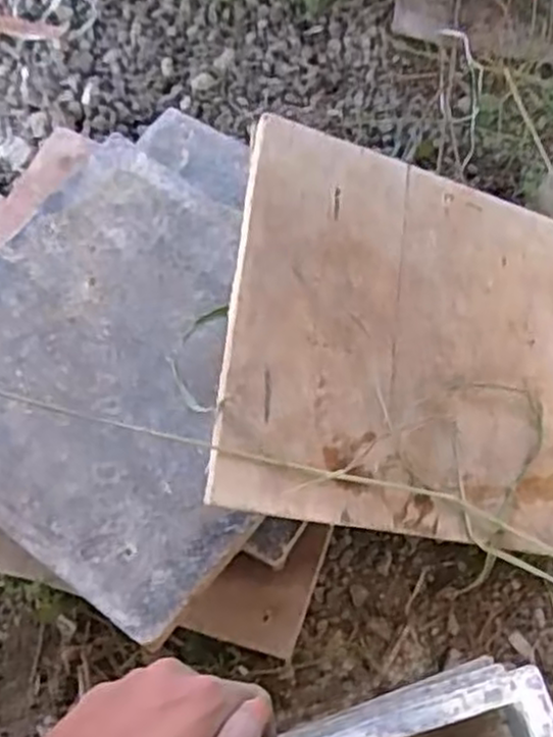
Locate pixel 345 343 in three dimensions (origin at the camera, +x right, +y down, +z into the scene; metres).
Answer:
(0.042, -0.015, 0.471)

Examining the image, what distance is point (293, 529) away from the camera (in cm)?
47.9

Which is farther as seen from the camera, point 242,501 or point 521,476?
point 521,476

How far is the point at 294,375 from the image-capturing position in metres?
0.455

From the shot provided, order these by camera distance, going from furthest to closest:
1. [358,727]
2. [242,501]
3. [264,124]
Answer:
[264,124] → [242,501] → [358,727]

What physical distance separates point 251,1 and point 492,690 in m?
0.571

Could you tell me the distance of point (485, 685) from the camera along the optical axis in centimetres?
35.7

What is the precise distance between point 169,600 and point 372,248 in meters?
0.248

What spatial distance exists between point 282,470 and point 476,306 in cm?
18.2

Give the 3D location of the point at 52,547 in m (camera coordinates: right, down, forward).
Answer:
(-0.131, 0.107, 0.471)

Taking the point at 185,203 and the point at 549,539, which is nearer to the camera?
the point at 549,539

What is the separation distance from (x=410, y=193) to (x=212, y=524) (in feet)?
0.811

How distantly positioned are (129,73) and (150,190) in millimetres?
155

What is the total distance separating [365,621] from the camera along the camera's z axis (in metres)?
0.501

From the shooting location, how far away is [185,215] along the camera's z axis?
1.795 feet

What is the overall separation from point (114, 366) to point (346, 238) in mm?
167

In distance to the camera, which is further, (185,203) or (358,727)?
(185,203)

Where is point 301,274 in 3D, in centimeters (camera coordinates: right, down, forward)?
(1.6, -5.5, 47.0)

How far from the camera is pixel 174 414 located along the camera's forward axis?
49.3 centimetres

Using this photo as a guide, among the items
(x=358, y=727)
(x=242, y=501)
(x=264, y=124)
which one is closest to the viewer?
(x=358, y=727)

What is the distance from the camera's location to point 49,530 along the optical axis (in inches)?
18.69

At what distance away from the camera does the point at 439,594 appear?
507 mm

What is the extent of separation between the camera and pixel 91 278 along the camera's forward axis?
53.3 cm
